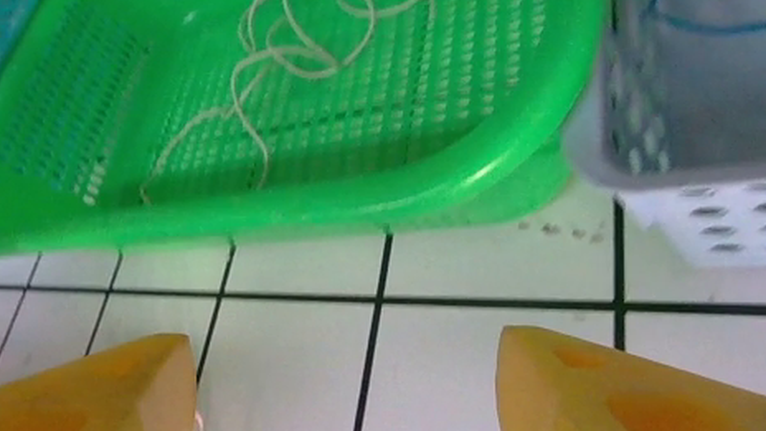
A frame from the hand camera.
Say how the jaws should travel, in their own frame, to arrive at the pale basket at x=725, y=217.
right: 10.4 centimeters; down: 2.7 centimeters; forward: 7.6 centimeters
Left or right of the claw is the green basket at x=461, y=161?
right
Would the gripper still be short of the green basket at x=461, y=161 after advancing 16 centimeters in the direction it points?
no
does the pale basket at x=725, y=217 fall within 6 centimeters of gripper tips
no
